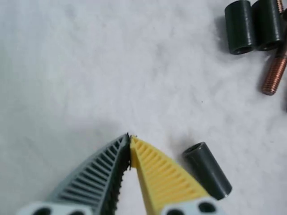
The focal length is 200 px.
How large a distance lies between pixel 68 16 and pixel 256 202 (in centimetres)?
19.2

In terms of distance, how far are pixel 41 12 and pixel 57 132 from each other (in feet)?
0.301

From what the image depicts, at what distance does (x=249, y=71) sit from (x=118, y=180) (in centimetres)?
12.4

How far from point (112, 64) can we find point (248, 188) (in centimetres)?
13.1

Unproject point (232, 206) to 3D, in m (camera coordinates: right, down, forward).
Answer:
(0.061, 0.068, 0.139)

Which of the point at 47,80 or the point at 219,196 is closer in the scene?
the point at 219,196

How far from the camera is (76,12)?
155mm

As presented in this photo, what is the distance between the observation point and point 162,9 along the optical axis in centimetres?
15.8

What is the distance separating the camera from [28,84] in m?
0.146

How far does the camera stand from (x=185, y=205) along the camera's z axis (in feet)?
0.251

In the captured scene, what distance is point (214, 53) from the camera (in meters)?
0.154

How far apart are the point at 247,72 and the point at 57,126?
14.5 cm

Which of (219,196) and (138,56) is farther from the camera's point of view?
(138,56)

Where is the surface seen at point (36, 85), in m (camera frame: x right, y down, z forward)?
(-0.078, -0.016, 0.146)

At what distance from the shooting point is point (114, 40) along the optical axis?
0.153 m

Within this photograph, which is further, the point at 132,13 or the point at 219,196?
the point at 132,13

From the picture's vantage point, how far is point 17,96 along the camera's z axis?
14.4 centimetres

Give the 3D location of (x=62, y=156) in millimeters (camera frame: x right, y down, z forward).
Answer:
(-56, 34, 140)

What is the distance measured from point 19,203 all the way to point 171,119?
117mm

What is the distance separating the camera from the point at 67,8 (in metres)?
0.155

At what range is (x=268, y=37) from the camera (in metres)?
0.143
